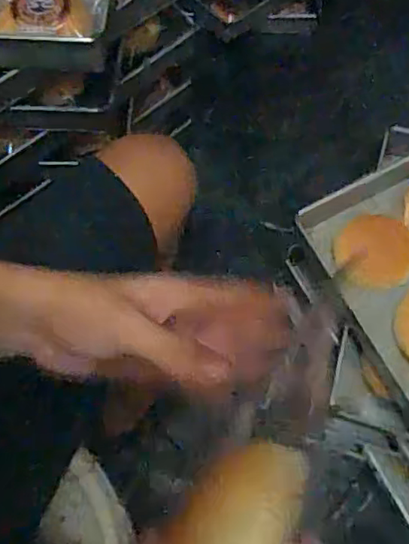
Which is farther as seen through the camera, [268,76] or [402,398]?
[268,76]

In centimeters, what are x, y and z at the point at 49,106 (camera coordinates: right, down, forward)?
(-18.3, -19.8, 69.3)

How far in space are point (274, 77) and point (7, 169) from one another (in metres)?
0.428

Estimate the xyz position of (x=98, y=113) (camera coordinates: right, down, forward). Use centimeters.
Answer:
(-12.8, -19.3, 71.1)

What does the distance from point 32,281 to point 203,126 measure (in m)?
0.671

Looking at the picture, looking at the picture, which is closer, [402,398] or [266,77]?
[402,398]

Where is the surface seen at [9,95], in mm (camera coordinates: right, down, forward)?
(-227, -206, 678)

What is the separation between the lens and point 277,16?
1159 mm

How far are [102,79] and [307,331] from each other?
39.6cm

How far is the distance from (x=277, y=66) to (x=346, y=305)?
401 millimetres

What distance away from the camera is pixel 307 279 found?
770 mm

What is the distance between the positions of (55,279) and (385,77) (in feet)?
2.580

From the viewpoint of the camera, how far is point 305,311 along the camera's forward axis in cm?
76.9

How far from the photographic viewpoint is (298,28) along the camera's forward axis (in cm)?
118.0

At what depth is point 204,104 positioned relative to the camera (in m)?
0.945

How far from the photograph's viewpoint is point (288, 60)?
2.956ft

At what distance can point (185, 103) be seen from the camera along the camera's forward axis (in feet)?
3.103

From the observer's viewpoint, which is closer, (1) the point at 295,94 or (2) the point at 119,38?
(2) the point at 119,38

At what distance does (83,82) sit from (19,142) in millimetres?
152

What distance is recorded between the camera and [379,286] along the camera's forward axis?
74.2 cm

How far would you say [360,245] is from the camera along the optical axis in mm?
747
